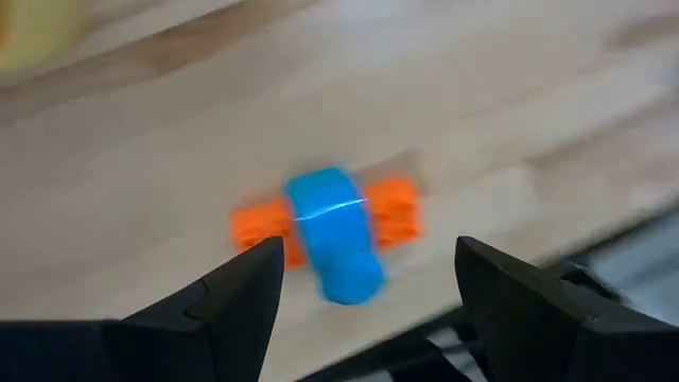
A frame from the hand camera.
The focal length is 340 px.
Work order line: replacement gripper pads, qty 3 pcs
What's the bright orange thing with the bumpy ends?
It looks like a toy building block.
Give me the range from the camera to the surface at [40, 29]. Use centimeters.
roughly 13.3 centimetres
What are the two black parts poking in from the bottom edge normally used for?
They're normally used to grip and pick up objects.
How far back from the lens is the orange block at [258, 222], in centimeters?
roughly 17.0 centimetres
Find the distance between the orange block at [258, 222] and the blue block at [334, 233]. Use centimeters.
roughly 4.0 centimetres
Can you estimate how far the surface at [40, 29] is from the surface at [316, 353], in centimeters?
roughly 23.6 centimetres
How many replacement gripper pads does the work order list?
3 pcs
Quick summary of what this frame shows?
A blurry view of a blue piece lying across an orange block on a light wood surface, with two black gripper fingers at the bottom edge.
